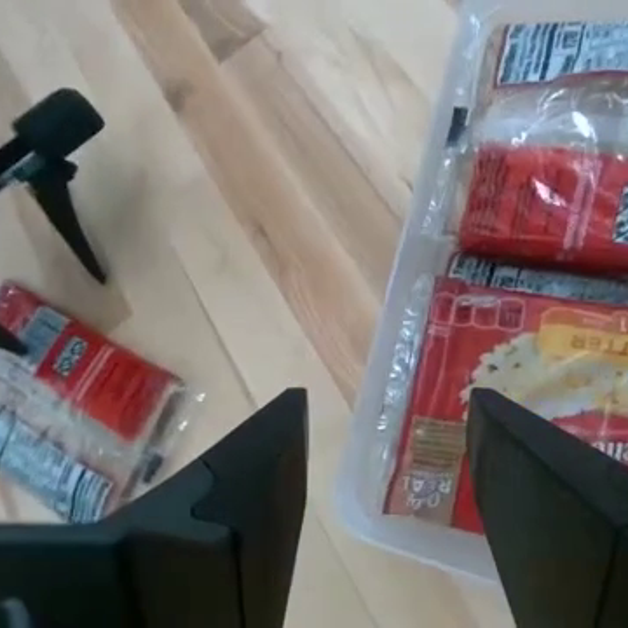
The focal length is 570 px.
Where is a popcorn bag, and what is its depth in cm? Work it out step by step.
Location: (68, 412)
Opposite edges: (18, 484), (103, 338)
Span in the image = √((103 - 18)² + (484 - 338)²) = 169 px
Real span ≈ 9.8 cm
Distance = focal length × real span / span in the image = 570 × 9.8 / 169 = 33.1 cm
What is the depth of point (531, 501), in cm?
7.7
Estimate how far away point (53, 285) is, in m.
0.372
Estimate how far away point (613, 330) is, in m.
0.210
